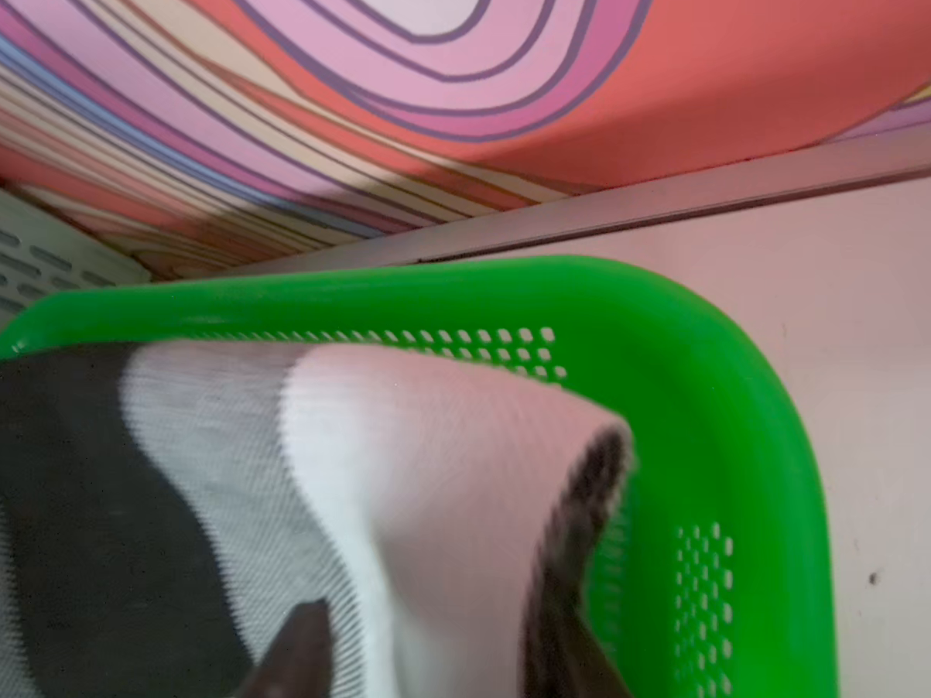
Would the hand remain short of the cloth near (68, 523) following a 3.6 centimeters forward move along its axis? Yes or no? yes
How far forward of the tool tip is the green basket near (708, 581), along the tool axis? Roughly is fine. Looking down the gripper's axis, the fingertips are behind the green basket by 4 centimeters.
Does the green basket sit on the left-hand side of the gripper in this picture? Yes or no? no
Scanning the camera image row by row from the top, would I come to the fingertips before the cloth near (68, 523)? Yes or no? No.
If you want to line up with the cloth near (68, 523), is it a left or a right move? With the gripper as reference, the cloth near (68, 523) sits to the left.
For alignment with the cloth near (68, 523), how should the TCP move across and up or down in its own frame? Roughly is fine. To line the gripper up with the cloth near (68, 523) in its own frame, it should move 11 centimeters to the left and 3 centimeters down.
